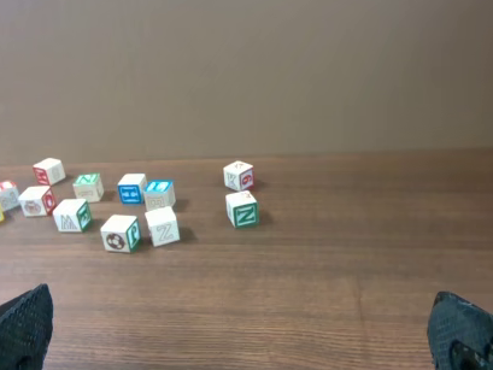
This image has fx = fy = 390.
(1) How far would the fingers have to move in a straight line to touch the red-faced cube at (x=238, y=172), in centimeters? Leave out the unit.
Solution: 42.8
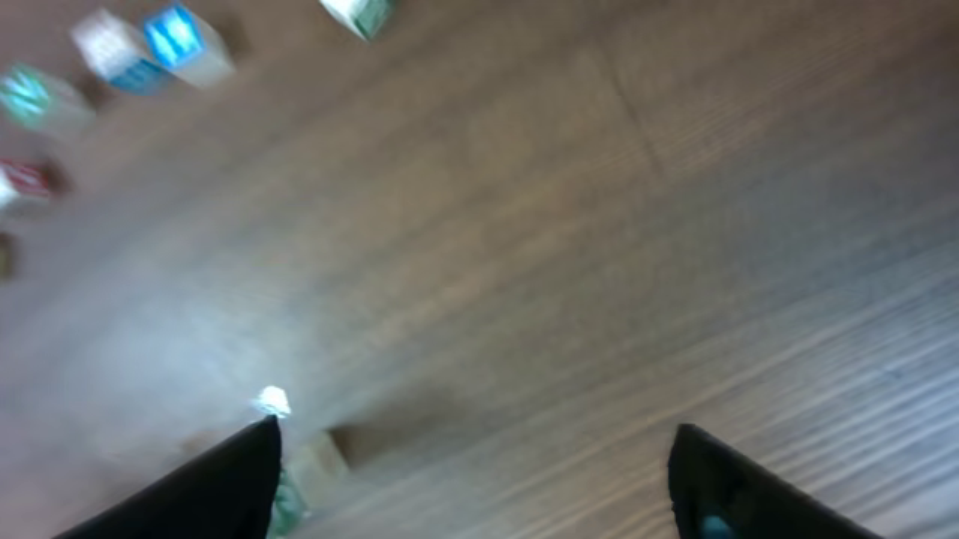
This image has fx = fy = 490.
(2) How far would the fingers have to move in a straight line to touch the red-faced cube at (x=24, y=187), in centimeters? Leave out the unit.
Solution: 40.1
